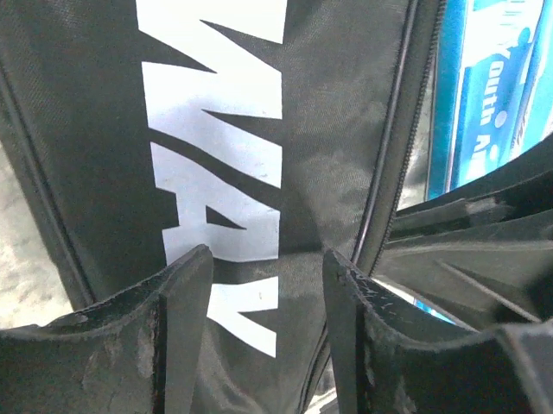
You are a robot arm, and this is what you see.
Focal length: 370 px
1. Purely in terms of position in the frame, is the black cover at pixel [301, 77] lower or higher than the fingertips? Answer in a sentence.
In the frame, the black cover at pixel [301, 77] appears higher than the fingertips.
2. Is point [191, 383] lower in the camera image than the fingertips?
Yep.
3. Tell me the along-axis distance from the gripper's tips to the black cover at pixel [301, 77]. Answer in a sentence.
The forward distance from the fingertips along the gripper's pointing direction to the black cover at pixel [301, 77] is 0.038 m.
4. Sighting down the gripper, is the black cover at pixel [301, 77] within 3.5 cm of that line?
Nope
